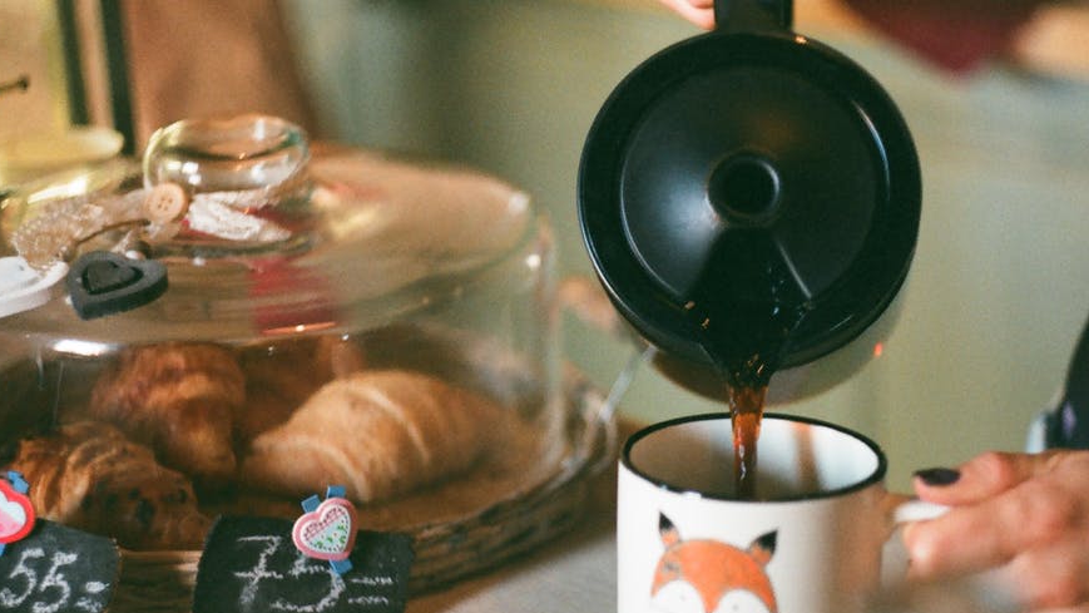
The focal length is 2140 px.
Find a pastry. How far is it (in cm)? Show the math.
Position in the image: (374, 436)
Edges: (244, 461), (503, 413)
Apparent span = √((503 − 244)² + (461 − 413)²) = 263 px
Actual span ≈ 10.4 cm
Distance from the camera = focal length × actual span / apparent span = 2140 × 10.4 / 263 = 84.6 cm
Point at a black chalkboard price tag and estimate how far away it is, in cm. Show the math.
Position in the image: (300, 584)
Edges: (196, 576), (406, 596)
Apparent span = √((406 − 196)² + (596 − 576)²) = 211 px
Actual span ≈ 7.7 cm
Distance from the camera = focal length × actual span / apparent span = 2140 × 7.7 / 211 = 78.1 cm
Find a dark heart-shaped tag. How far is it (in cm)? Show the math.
Position in the image: (113, 283)
Edges: (70, 288), (168, 277)
Apparent span = √((168 − 70)² + (288 − 277)²) = 99 px
Actual span ≈ 3.7 cm
Distance from the camera = focal length × actual span / apparent span = 2140 × 3.7 / 99 = 80.0 cm
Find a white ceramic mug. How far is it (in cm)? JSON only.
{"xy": [747, 555], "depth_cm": 67.7}
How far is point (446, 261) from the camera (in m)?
0.88
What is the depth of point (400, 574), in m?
0.79
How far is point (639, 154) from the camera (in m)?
0.73
